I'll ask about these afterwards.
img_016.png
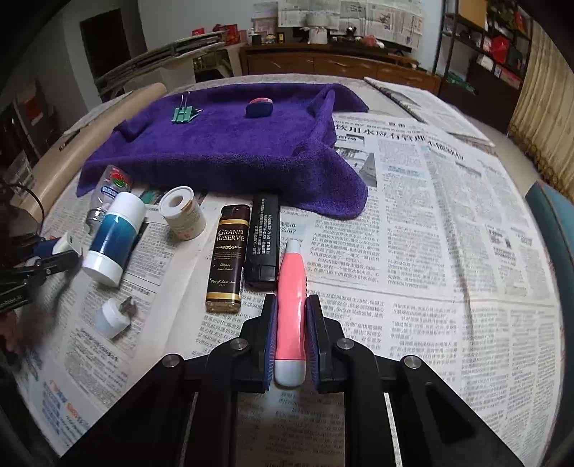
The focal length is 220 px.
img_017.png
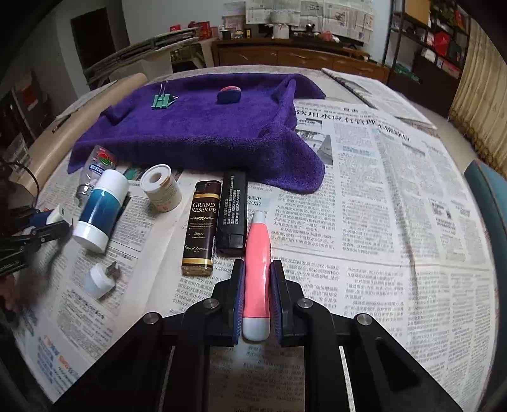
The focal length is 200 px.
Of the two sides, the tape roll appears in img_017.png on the left.
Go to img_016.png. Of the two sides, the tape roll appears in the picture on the left.
